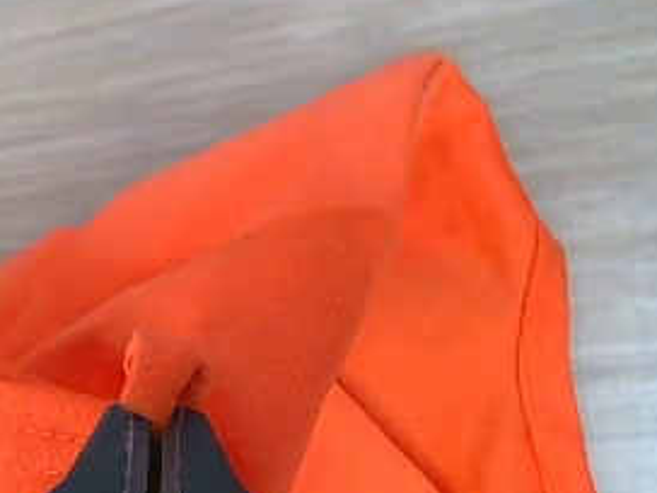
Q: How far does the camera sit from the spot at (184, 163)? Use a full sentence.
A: The spot at (184, 163) is at a depth of 11.0in.
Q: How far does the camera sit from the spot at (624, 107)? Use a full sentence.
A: The spot at (624, 107) is at a depth of 11.0in.
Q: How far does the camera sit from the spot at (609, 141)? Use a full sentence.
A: The spot at (609, 141) is at a depth of 11.0in.
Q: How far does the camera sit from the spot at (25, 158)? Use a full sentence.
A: The spot at (25, 158) is at a depth of 11.9in.
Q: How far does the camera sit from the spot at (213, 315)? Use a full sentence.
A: The spot at (213, 315) is at a depth of 6.7in.
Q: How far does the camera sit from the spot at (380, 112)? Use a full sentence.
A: The spot at (380, 112) is at a depth of 10.5in.
